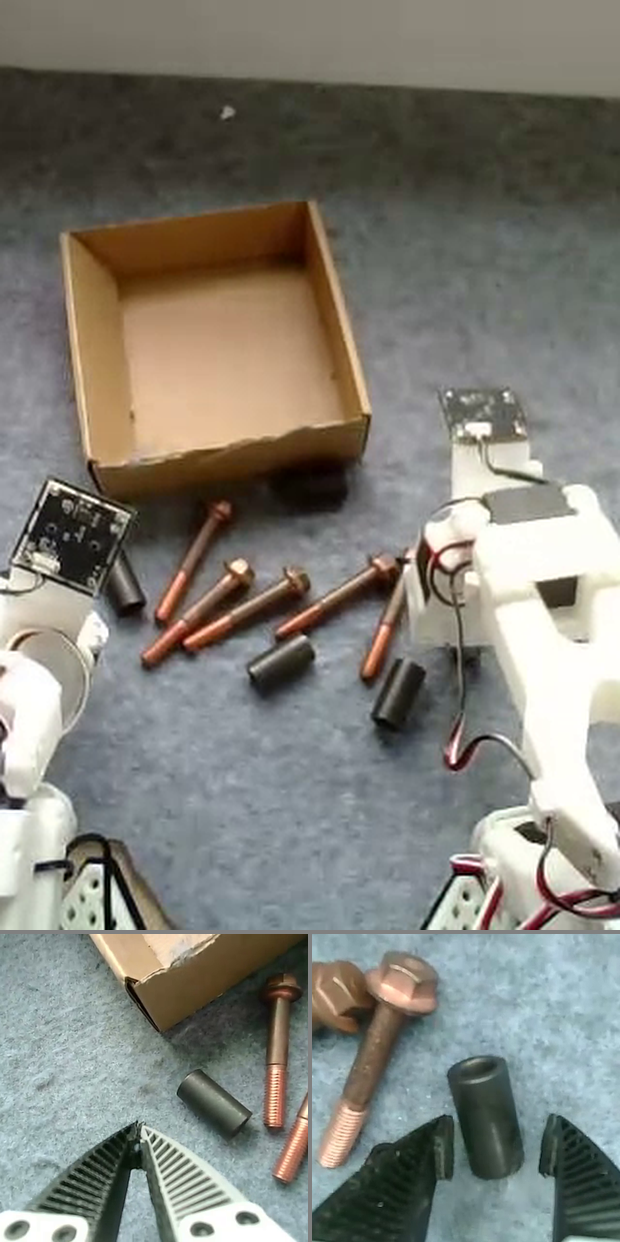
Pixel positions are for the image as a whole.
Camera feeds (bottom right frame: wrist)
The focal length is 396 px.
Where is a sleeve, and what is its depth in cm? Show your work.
Location: (485, 1116)
Edges: (474, 1056), (499, 1178)
Size in pixels = sqrt((499 - 474)**2 + (1178 - 1056)**2) = 125 px
Actual size ~ 3.6 cm
Distance from the camera = focal length * actual size / size in pixels = 396 * 3.6 / 125 = 11.4 cm
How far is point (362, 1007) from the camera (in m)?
0.103
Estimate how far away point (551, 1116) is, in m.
0.123
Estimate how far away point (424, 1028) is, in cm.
11.7
